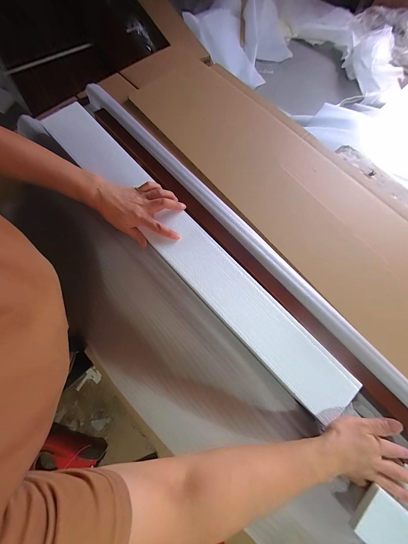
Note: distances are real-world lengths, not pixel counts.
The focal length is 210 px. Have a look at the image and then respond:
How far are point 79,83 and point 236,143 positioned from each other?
125.7cm

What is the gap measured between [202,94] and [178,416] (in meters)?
0.997

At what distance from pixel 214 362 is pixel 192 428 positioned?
0.494 feet

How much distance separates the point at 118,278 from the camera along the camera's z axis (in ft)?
1.655

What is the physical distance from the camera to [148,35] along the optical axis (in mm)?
1242

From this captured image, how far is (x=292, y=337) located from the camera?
37.5 centimetres

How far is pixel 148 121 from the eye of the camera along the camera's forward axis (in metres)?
0.664

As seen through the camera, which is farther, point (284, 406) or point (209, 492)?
point (284, 406)

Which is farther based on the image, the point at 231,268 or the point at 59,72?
the point at 59,72

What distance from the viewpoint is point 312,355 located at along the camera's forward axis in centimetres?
36.9

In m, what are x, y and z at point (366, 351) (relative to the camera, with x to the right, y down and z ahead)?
(0.291, 0.143, 0.381)

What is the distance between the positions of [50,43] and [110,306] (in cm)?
143.3

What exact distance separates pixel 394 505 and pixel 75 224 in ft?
2.509

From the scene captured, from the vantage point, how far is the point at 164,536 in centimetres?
20.4

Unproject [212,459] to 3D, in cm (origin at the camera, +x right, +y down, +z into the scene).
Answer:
(1.1, 23.6, 26.6)

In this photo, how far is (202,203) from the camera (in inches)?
17.38

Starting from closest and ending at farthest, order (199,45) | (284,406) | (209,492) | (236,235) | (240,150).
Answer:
1. (209,492)
2. (284,406)
3. (236,235)
4. (240,150)
5. (199,45)

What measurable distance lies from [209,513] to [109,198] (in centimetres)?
44.3

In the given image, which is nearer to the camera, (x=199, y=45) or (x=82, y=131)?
(x=82, y=131)

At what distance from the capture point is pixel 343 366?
36.6 cm

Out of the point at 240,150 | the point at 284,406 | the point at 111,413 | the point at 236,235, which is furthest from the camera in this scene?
the point at 240,150

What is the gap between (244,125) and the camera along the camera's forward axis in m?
0.815

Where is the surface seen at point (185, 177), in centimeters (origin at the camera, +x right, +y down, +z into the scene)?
(-4.0, -20.5, 45.9)
